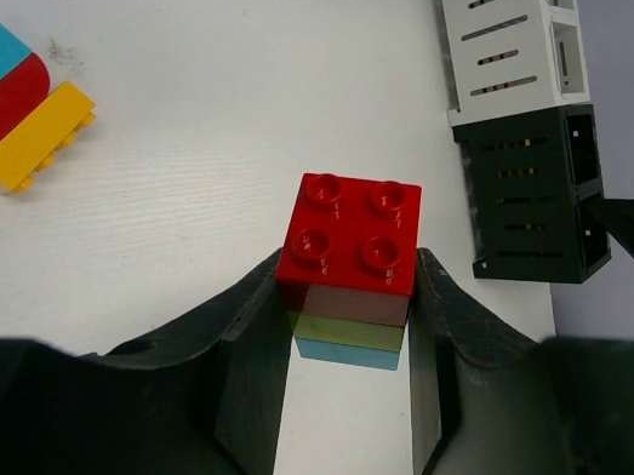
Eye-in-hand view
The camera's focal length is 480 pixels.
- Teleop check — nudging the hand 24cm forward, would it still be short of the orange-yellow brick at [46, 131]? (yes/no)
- no
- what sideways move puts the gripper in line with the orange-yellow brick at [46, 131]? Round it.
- left 16cm
